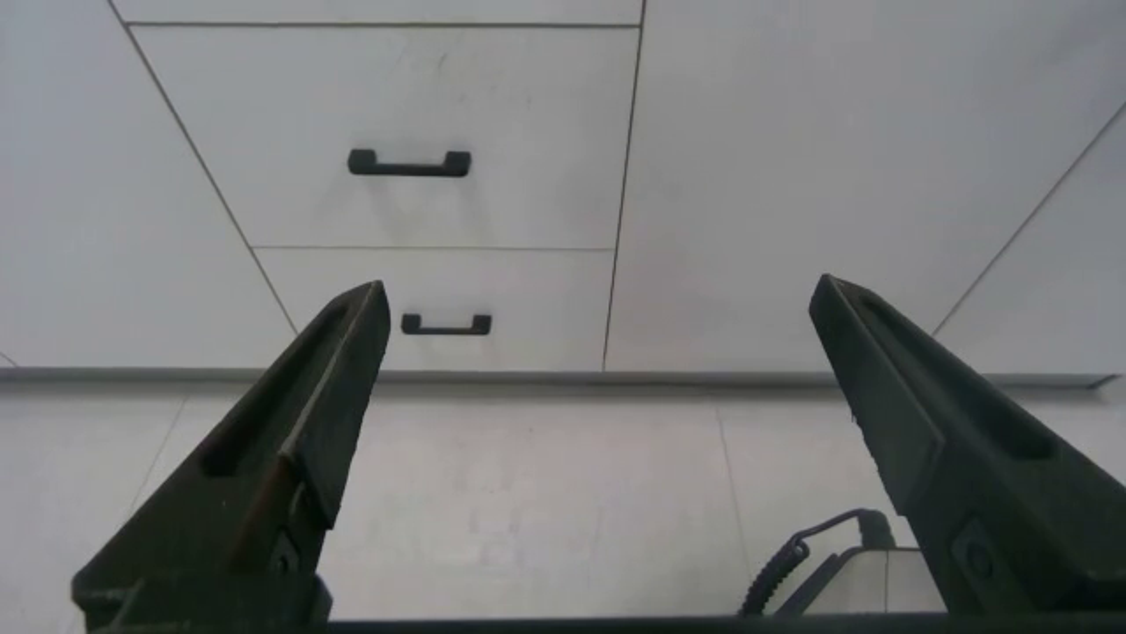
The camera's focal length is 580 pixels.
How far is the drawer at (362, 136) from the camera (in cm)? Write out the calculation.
Physical size ≈ 37.2 cm
Edges: (190, 136), (626, 138)
Size in pixels = sqrt((626 - 190)^2 + (138 - 136)^2) = 436 px
Distance = focal length * physical size / size in pixels = 580 * 37.2 / 436 = 49.5 cm
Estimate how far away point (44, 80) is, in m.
0.446
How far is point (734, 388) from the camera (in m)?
0.872
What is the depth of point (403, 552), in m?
0.715
